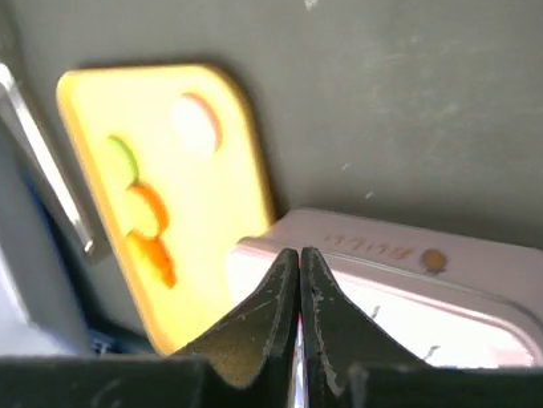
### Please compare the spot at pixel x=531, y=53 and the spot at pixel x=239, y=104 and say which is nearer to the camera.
The spot at pixel x=531, y=53.

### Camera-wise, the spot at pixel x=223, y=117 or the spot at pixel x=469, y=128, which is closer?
The spot at pixel x=469, y=128.

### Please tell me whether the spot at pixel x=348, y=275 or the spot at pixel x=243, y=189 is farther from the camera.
The spot at pixel x=243, y=189.

